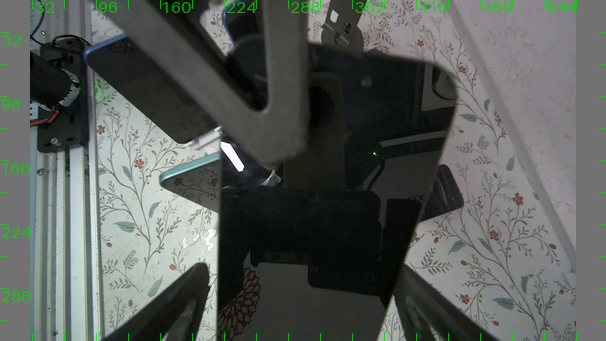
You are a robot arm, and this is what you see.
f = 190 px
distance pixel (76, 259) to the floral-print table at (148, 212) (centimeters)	11.4
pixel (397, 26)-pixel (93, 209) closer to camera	pixel (93, 209)
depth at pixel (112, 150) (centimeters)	32.1
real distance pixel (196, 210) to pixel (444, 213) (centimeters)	40.1
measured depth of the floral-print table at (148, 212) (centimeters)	30.2
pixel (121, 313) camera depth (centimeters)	27.3
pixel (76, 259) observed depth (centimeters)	28.5
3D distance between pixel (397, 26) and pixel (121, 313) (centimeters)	65.6
